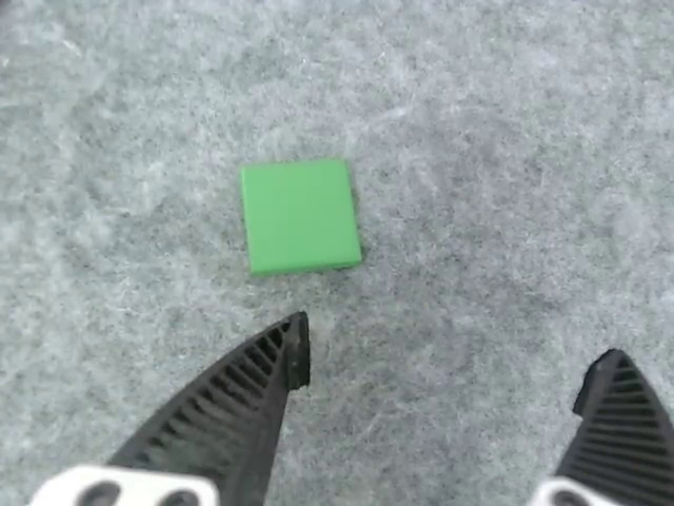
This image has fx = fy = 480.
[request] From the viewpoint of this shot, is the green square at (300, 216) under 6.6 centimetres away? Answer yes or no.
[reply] No.
